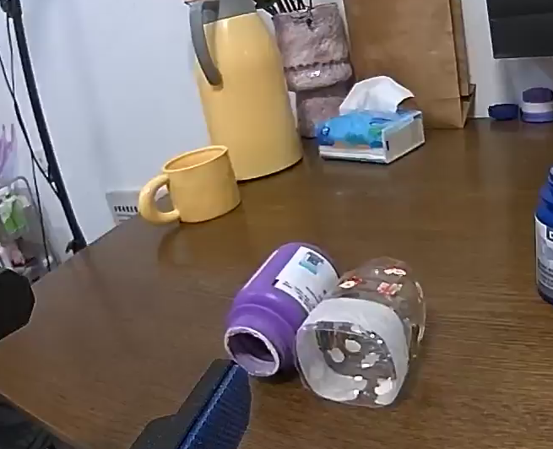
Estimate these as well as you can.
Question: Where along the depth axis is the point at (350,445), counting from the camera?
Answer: 28.3 cm

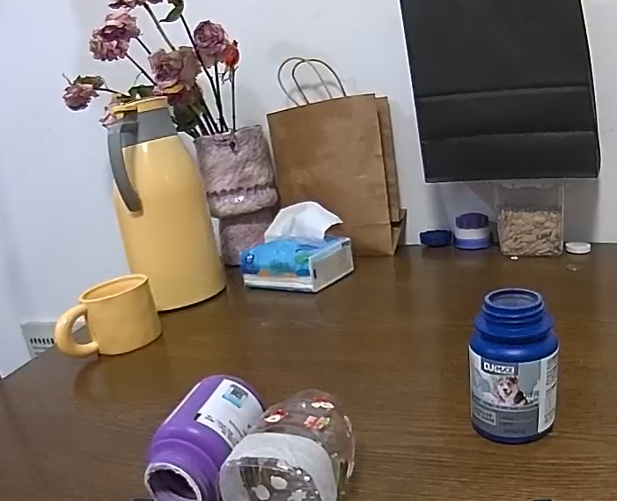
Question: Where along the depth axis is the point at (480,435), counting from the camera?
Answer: 36.1 cm

